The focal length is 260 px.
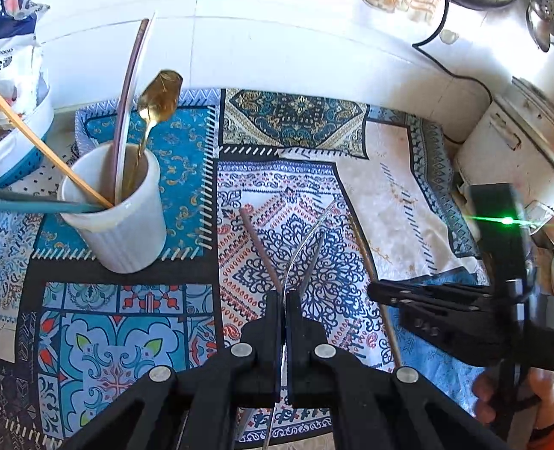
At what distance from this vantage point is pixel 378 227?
1.053 feet

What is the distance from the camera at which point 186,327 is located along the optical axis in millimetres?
211

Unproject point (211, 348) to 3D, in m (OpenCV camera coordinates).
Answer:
(-0.057, 0.105, 0.203)

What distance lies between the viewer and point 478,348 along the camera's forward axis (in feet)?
0.31

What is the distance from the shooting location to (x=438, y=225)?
0.35 meters

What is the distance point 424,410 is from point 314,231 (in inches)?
10.05

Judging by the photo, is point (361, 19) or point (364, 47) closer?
point (361, 19)

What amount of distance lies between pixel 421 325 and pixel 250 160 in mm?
290

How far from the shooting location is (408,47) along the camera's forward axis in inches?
12.14

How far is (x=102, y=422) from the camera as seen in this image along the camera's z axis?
0.04 meters

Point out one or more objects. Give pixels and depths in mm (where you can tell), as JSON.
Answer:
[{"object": "thin metal utensil", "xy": [292, 260], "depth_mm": 270}, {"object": "gold spoon", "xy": [157, 98], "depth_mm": 175}, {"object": "white tub", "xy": [6, 157]}, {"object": "pale wooden chopstick", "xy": [44, 145]}, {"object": "colander", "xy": [553, 0]}, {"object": "white rice cooker", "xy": [528, 145]}]

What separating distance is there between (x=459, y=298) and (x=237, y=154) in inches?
12.33

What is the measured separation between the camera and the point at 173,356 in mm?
192

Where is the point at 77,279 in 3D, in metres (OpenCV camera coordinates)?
(-0.202, 0.053, 0.205)

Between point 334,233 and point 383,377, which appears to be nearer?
point 383,377

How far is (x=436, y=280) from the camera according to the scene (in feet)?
0.96

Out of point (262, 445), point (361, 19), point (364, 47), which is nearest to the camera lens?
point (262, 445)

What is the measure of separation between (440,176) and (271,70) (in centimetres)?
34.9
